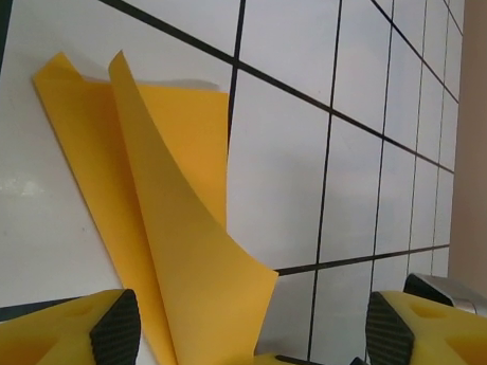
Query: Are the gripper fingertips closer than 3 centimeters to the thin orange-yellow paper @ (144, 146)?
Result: No.
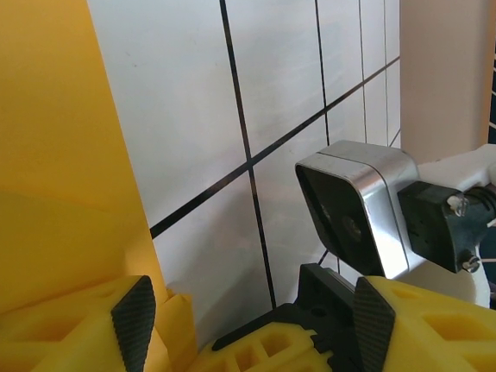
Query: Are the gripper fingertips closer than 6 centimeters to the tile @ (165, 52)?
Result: No.
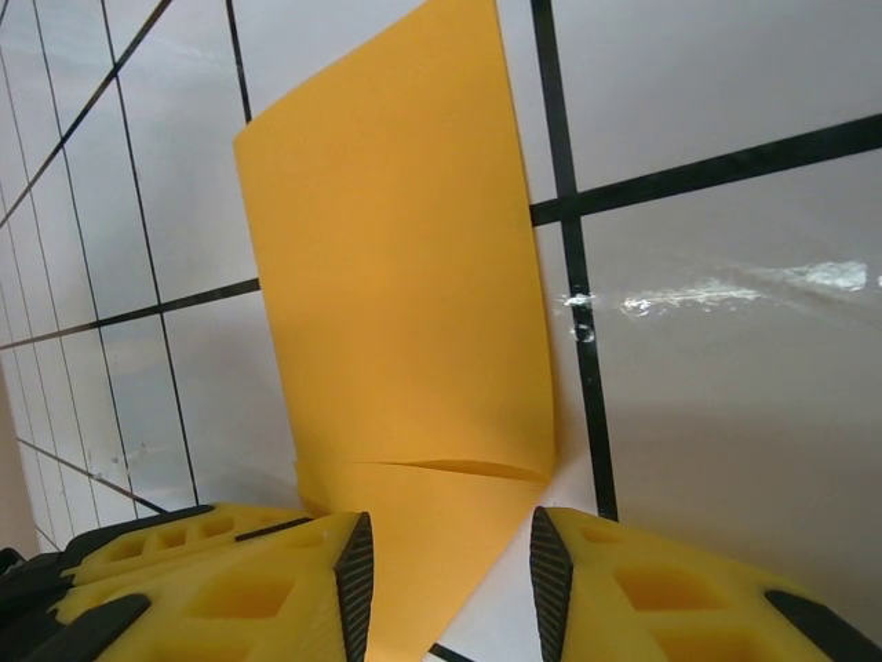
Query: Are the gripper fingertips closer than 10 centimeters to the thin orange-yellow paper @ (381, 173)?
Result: Yes.
